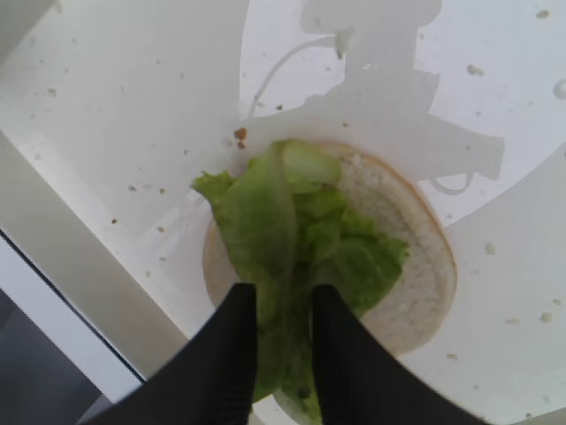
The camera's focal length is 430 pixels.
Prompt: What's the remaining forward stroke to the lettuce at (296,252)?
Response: roughly 0.012 meters

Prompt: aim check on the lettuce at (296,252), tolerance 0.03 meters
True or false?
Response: true

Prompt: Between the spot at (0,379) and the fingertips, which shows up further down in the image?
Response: the spot at (0,379)

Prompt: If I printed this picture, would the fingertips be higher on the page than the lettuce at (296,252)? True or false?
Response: false

